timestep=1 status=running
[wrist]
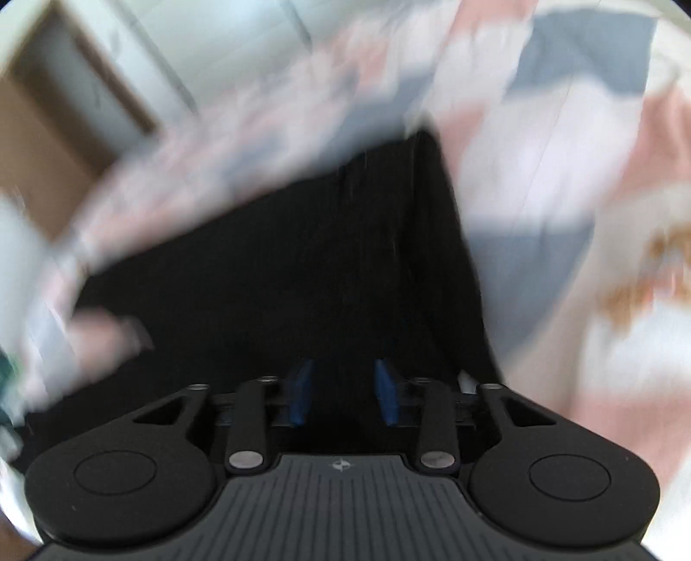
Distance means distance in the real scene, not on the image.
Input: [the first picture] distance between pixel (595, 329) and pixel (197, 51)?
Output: 2.203 m
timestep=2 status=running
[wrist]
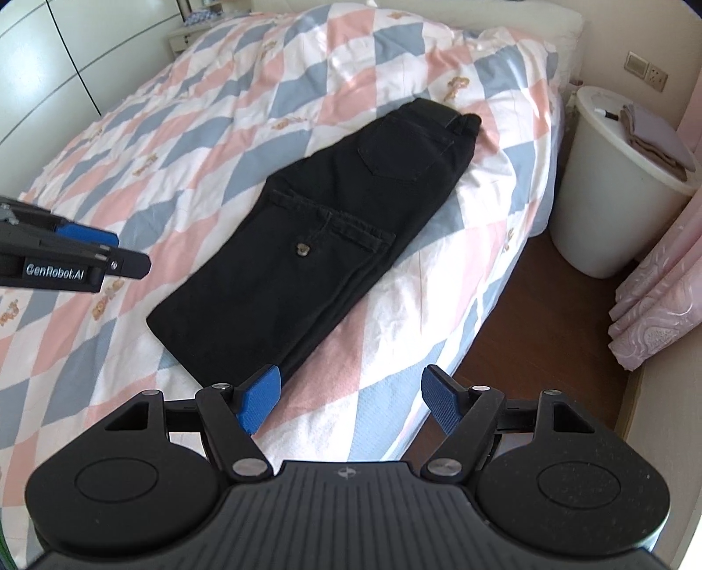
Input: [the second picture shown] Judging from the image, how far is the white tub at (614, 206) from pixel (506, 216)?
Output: 0.561 m
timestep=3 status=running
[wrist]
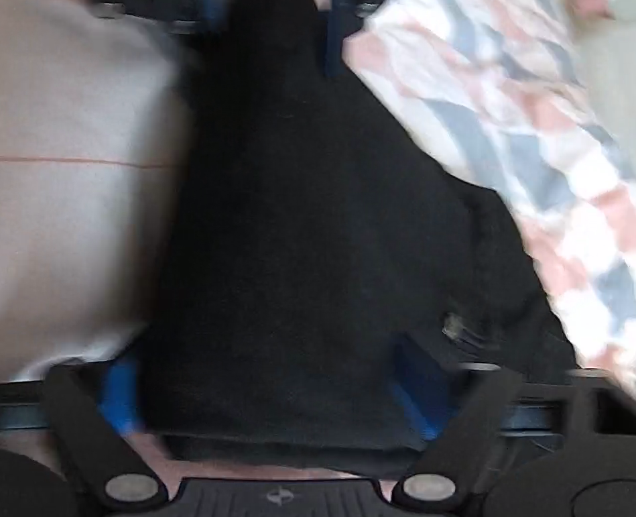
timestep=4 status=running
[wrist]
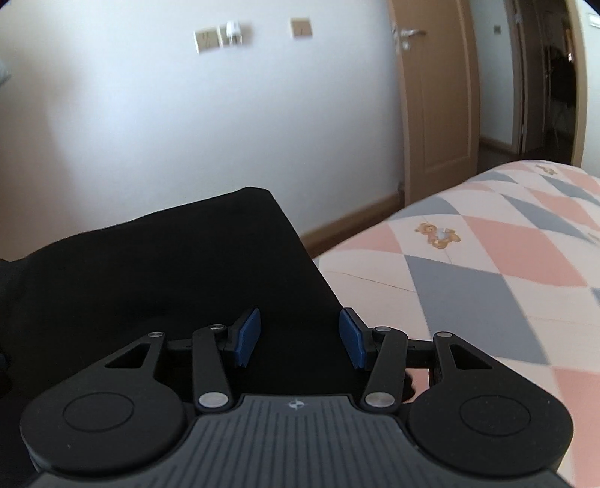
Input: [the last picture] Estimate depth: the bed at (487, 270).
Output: 0.295 m
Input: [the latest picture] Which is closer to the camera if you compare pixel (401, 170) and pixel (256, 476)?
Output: Pixel (256, 476)
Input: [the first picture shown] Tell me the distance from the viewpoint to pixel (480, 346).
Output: 0.156 m
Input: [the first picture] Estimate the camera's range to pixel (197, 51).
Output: 1.393 m
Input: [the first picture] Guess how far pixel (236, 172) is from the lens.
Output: 0.414 m
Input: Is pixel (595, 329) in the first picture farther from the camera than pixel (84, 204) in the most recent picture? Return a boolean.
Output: False
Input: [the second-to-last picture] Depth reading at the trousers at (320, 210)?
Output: 0.178 m
